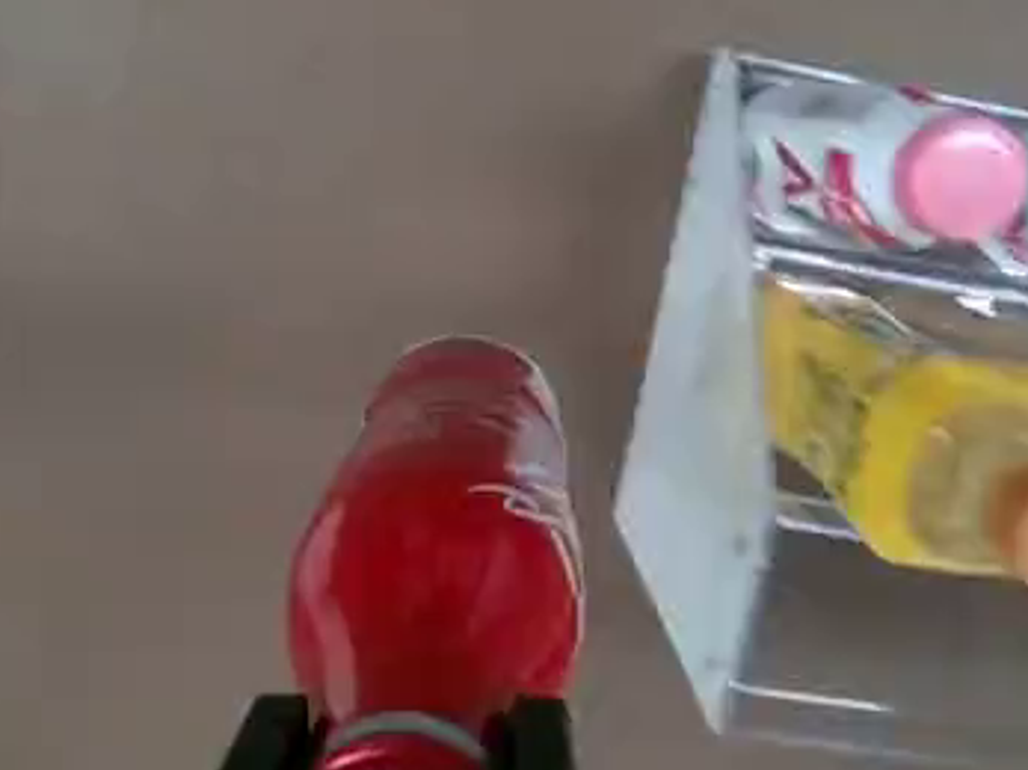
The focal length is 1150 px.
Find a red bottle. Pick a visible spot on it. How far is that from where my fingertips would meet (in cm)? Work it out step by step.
Where the fingertips would meet: pixel (412, 756), depth ≈ 15.6 cm
Red bottle: pixel (439, 558), depth ≈ 18.1 cm
Forward = object depth - fingertip depth = 18.1 - 15.6 = 2.5 cm
Right of the fingertips ≈ 0.3 cm
Down from the fingertips ≈ -2.3 cm
Straight-line distance = sqrt(forward^2 + right^2 + down^2) = sqrt(2.5^2 + 0.3^2 + (-2.3)^2) = 3.4 cm
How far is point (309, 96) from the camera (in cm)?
54.6
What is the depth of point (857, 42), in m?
0.55
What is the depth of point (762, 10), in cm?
54.3
